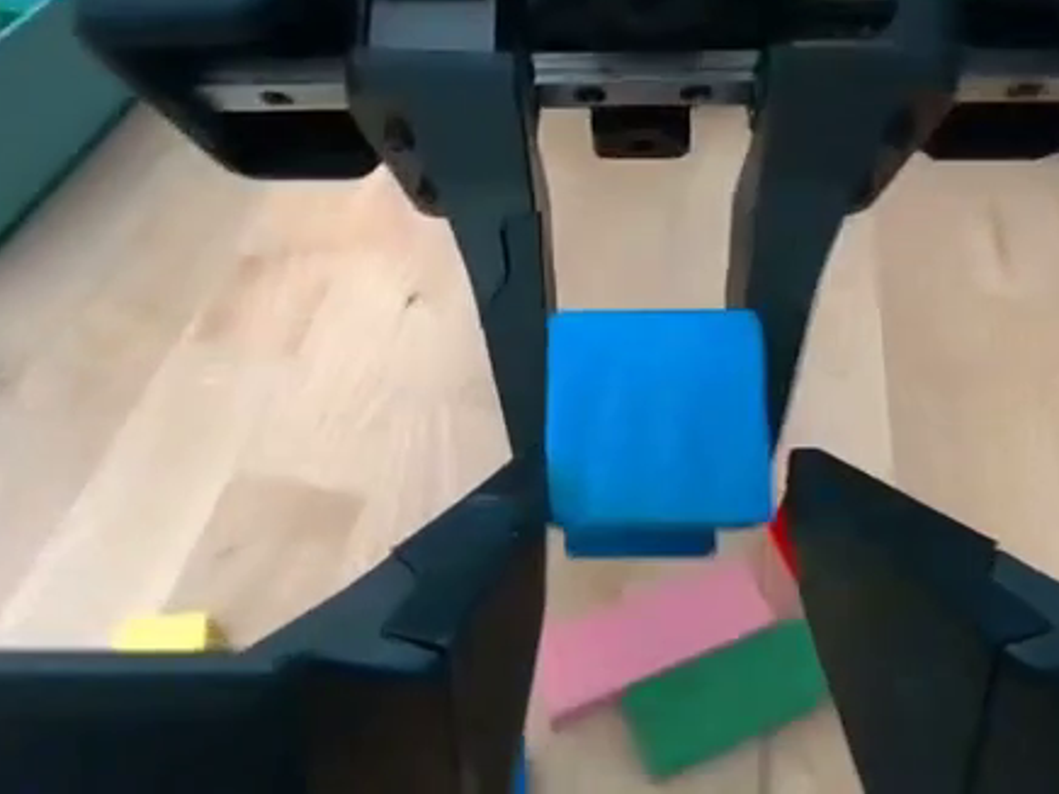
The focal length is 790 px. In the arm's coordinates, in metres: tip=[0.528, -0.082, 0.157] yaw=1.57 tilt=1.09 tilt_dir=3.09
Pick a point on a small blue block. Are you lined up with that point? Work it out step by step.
Small blue block: at (657, 394)
Spot straight below the gripper: (661, 503)
Error right in the image ≈ -0.002 m
Error up in the image ≈ 0.009 m
Image right, in the arm's axes = (cos(yaw), sin(yaw)) = (cos(1.57), sin(1.57)) = (0.001, 1.000)
Image up, in the arm's axes = (-sin(yaw), cos(yaw)) = (-1.000, 0.001)
Move = error right × image right + error up × image up = -0.002 × (0.001, 1.000) + 0.009 × (-1.000, 0.001) = (-0.009, -0.002) m
Goal = tip + move = (0.528, -0.082) + (-0.009, -0.002) = (0.519, -0.084) m
Length of the move = √((-0.009)² + (-0.002)²) = 0.009 m
Lined up (within 0.02 m)? 0.009 < 0.02, so yes
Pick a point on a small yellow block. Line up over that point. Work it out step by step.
Small yellow block: at (180, 632)
Spot straight below the gripper: (661, 503)
Error right in the image ≈ -0.115 m
Error up in the image ≈ 0.035 m (measured in the arm's xy plane; from this camera angle, the point appears below the landing spot)
Image right, in the arm's axes = (cos(yaw), sin(yaw)) = (cos(1.57), sin(1.57)) = (0.001, 1.000)
Image up, in the arm's axes = (-sin(yaw), cos(yaw)) = (-1.000, 0.001)
Move = error right × image right + error up × image up = -0.115 × (0.001, 1.000) + 0.035 × (-1.000, 0.001) = (-0.035, -0.115) m
Goal = tip + move = (0.528, -0.082) + (-0.035, -0.115) = (0.493, -0.197) m
Length of the move = √((-0.035)² + (-0.115)²) = 0.120 m
Already lined up (within 0.02 m)? 0.120 ≥ 0.02, so no
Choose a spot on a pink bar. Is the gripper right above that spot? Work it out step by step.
Pink bar: at (676, 620)
Spot straight below the gripper: (661, 503)
Error right in the image ≈ 0.031 m
Error up in the image ≈ 0.045 m (measured in the arm's xy plane; from this camera angle, the point appears below the landing spot)
Image right, in the arm's axes = (cos(yaw), sin(yaw)) = (cos(1.57), sin(1.57)) = (0.001, 1.000)
Image up, in the arm's axes = (-sin(yaw), cos(yaw)) = (-1.000, 0.001)
Move = error right × image right + error up × image up = 0.031 × (0.001, 1.000) + 0.045 × (-1.000, 0.001) = (-0.045, 0.031) m
Goal = tip + move = (0.528, -0.082) + (-0.045, 0.031) = (0.483, -0.051) m
Length of the move = √((-0.045)² + 0.031²) = 0.055 m
Lined up (within 0.02 m)? 0.055 ≥ 0.02, so no
